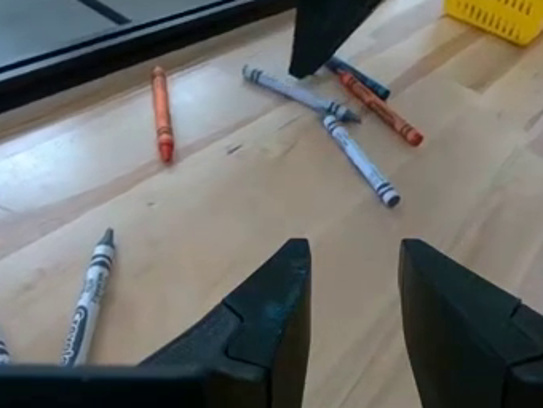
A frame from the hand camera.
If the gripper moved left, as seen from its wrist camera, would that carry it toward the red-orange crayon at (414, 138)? no
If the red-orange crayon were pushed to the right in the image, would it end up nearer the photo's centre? no
